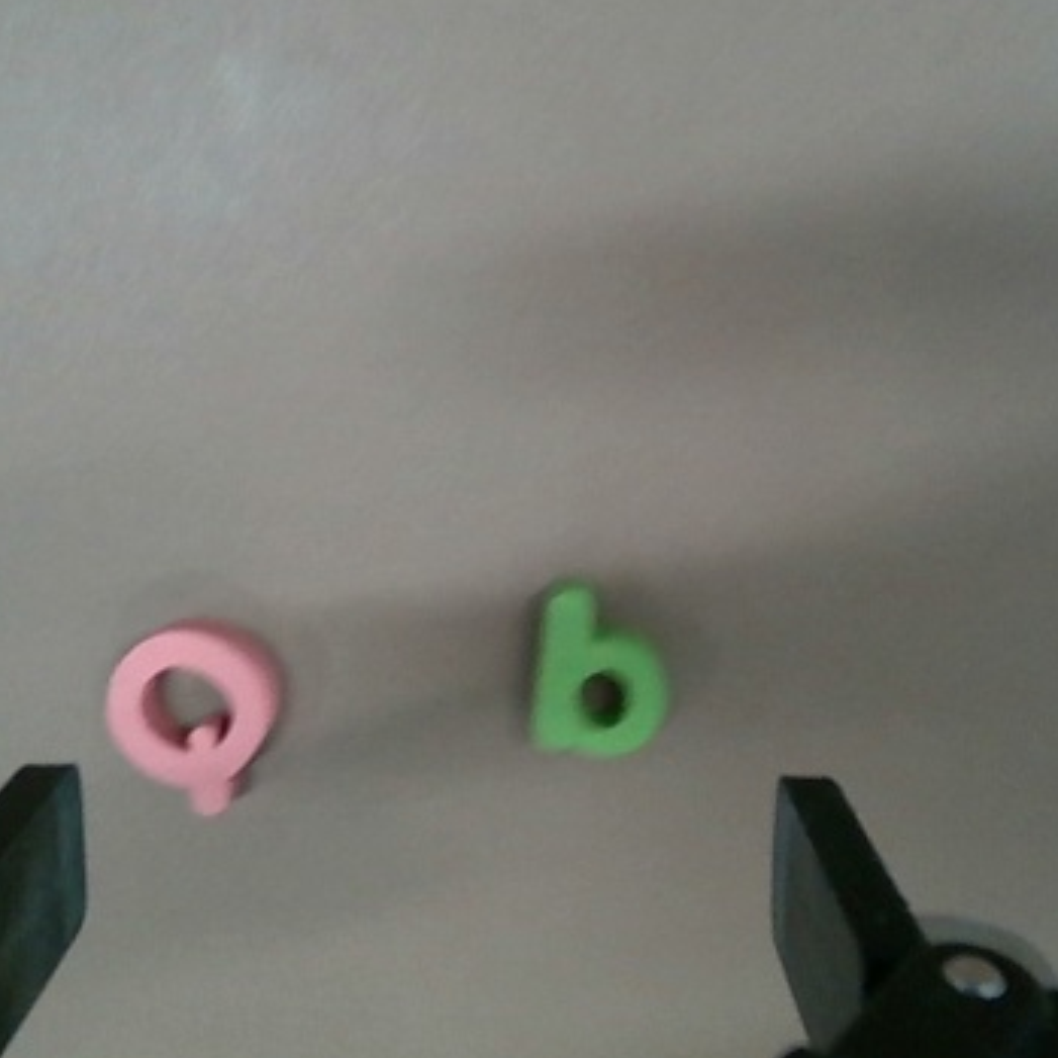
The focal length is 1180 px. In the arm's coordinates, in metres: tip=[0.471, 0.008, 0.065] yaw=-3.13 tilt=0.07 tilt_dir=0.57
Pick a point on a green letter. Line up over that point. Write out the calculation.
Green letter: pixel (592, 680)
Spot straight below the gripper: (475, 650)
Gap right in the image ≈ 0.024 m
Gap up in the image ≈ -0.004 m
Image right, in the arm's axes = (cos(yaw), sin(yaw)) = (cos(-3.13), sin(-3.13)) = (-1.000, -0.012)
Image up, in the arm's axes = (-sin(yaw), cos(yaw)) = (0.012, -1.000)
Move = gap right × image right + gap up × image up = 0.024 × (-1.000, -0.012) + (-0.004) × (0.012, -1.000) = (-0.024, 0.004) m
New position = tip + move = (0.471, 0.008) + (-0.024, 0.004) = (0.447, 0.012) m
Distance to move = √((-0.024)² + 0.004²) = 0.024 m
Lined up before moving (within 0.02 m)? 0.024 ≥ 0.02, so no
